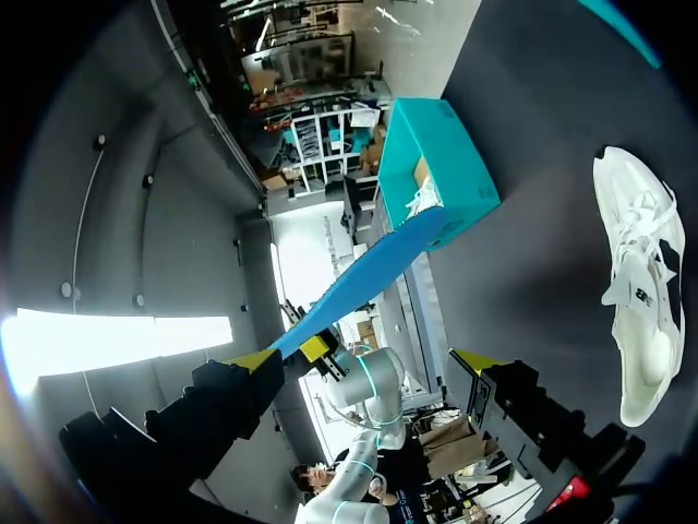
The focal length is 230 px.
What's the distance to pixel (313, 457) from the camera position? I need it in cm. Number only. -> 423
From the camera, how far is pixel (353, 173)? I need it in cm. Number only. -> 476
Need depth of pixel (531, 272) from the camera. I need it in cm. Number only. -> 34
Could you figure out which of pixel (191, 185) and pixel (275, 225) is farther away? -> pixel (275, 225)
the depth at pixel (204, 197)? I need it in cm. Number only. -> 330
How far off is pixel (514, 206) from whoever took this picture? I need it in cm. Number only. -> 35
